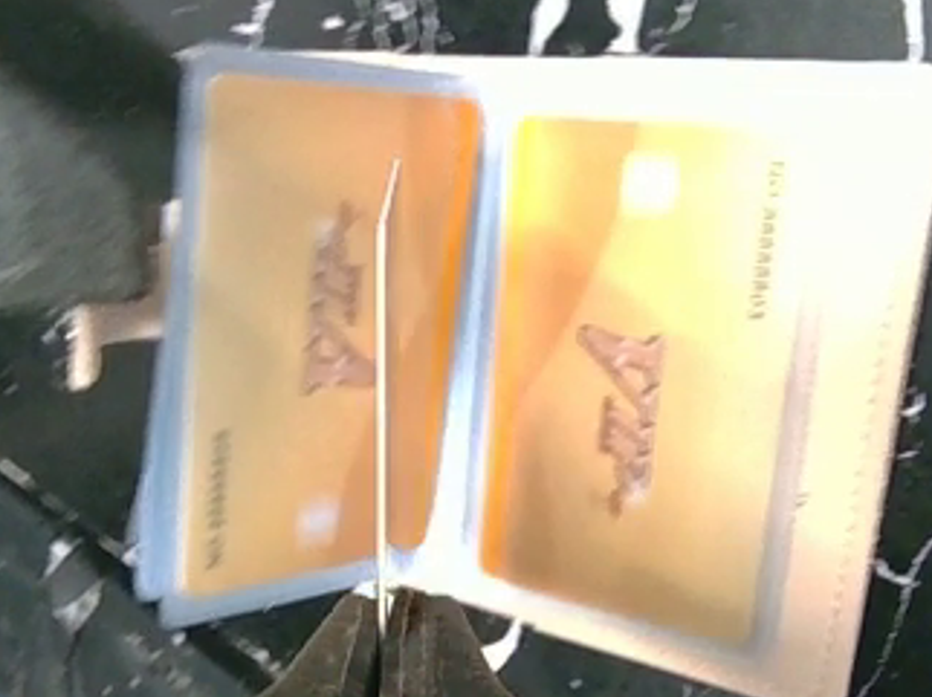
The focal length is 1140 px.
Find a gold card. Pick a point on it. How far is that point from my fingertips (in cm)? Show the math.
Where the fingertips would meet: at (388, 613), depth ≈ 14.9 cm
Gold card: at (644, 328), depth ≈ 19.3 cm
Ahead = object depth - fingertip depth = 19.3 - 14.9 = 4.4 cm
Right of the fingertips ≈ 4.1 cm
Down from the fingertips ≈ -4.3 cm
Total distance = √(ahead² + right² + down²) = √(4.4² + 4.1² + (-4.3)²) = 7.4 cm
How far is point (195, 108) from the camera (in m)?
0.161
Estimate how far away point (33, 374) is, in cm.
29.2
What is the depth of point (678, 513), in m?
0.196
